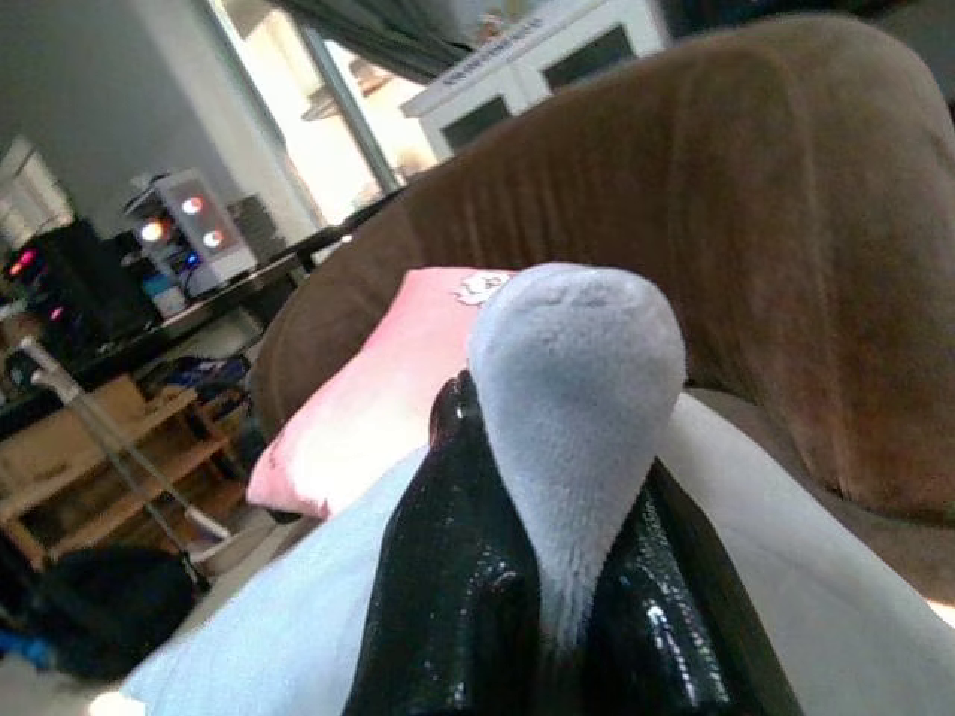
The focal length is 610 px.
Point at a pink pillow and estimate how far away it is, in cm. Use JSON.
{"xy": [363, 421], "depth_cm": 61.2}
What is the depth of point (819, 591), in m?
0.095
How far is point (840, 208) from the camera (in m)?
0.381
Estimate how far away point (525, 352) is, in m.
0.062
